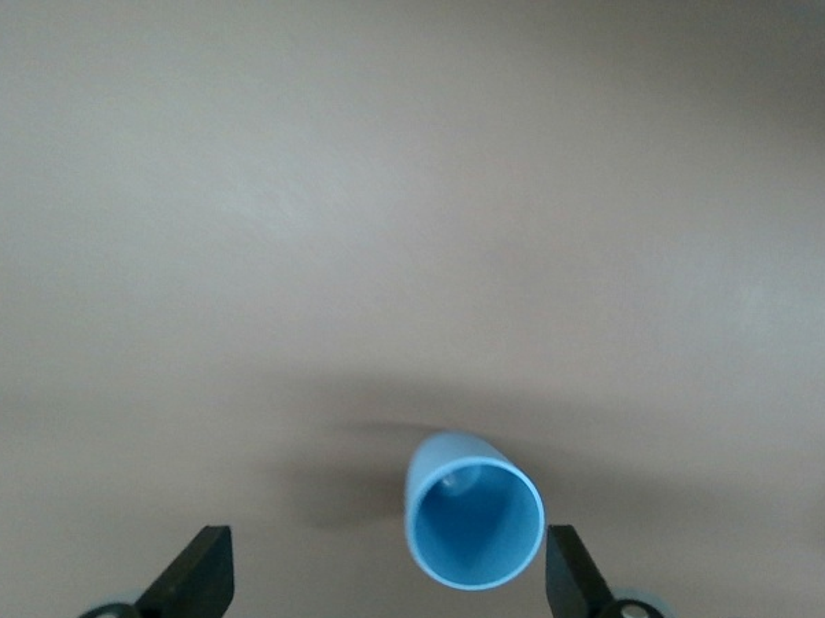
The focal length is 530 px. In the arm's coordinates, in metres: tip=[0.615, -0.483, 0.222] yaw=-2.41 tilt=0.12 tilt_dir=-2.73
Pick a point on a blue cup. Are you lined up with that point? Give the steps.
Blue cup: at (472, 508)
Where the gripper would land: (374, 384)
Gap right in the picture ~ 0.062 m
Gap up in the picture ~ -0.080 m
Picture right, in the arm's axes = (cos(yaw), sin(yaw)) = (cos(-2.41), sin(-2.41)) = (-0.744, -0.668)
Picture up, in the arm's axes = (-sin(yaw), cos(yaw)) = (0.668, -0.744)
Move = gap right * picture right + gap up * picture up = 0.062 * (-0.744, -0.668) + (-0.080) * (0.668, -0.744) = (-0.100, 0.018) m
Goal = tip + move = (0.615, -0.483) + (-0.100, 0.018) = (0.515, -0.465) m
Distance to move = sqrt((-0.100)**2 + 0.018**2) = 0.102 m
Lined up (within 0.02 m)? 0.102 >= 0.02, so no
